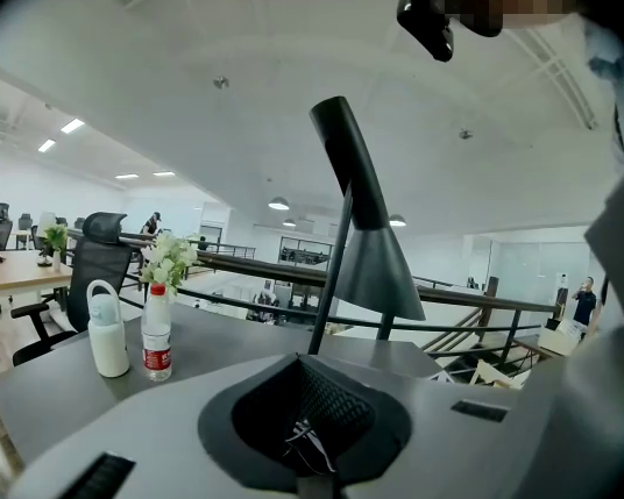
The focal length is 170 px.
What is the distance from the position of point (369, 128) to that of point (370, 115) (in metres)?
0.268

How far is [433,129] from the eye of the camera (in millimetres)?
2333

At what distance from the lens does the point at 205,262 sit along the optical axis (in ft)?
2.595

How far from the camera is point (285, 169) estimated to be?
425.3 cm

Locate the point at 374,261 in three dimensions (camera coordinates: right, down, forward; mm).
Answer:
(71, 13, 194)

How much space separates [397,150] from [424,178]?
3.361ft

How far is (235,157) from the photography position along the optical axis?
351.7 centimetres

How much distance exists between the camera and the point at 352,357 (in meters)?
0.568

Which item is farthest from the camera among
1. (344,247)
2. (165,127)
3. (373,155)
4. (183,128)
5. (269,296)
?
(269,296)

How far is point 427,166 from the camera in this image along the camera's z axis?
3178 millimetres

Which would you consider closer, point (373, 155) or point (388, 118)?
point (388, 118)

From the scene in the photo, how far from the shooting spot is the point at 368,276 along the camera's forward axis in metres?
0.193

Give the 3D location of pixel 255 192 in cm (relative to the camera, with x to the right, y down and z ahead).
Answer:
(-169.3, -175.9, 508.5)

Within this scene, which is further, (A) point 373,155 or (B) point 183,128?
(A) point 373,155

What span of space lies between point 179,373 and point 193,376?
0.120 feet

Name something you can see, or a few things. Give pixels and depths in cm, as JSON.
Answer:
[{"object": "lamp", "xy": [376, 258], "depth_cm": 19.4}]

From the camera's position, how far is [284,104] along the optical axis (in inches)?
97.05

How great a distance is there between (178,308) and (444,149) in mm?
4178
